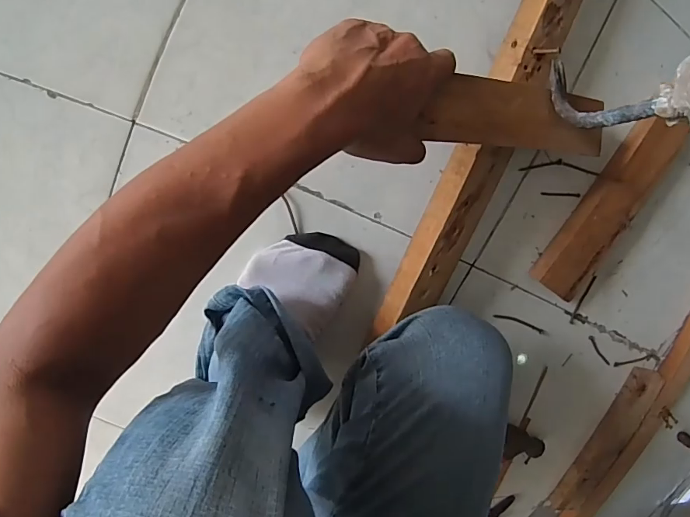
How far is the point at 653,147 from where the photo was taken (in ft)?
1.517

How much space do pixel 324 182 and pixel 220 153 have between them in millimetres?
239

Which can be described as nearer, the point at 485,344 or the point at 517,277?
the point at 485,344

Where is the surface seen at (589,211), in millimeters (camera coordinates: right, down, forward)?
(277, -56, 495)

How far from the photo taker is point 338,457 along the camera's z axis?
40.0cm

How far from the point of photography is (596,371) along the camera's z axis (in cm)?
62.7

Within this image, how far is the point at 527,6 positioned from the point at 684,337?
1.797 ft

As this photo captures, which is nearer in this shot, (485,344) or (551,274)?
(485,344)

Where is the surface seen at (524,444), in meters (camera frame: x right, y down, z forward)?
(0.266, 0.275, 0.638)

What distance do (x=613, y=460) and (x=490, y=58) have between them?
0.661 m

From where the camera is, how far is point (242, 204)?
26.1 cm

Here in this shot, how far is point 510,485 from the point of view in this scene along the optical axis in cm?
70.2

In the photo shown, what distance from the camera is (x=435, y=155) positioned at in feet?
1.619

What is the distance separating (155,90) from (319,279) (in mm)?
257

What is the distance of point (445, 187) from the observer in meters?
0.456

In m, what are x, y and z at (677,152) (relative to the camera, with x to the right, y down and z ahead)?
(0.405, -0.136, 0.475)

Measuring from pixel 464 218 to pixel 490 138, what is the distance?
0.095 m

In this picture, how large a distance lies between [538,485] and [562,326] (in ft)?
1.087

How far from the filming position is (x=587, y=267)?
514 mm

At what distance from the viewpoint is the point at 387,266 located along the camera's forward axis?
52.6 cm
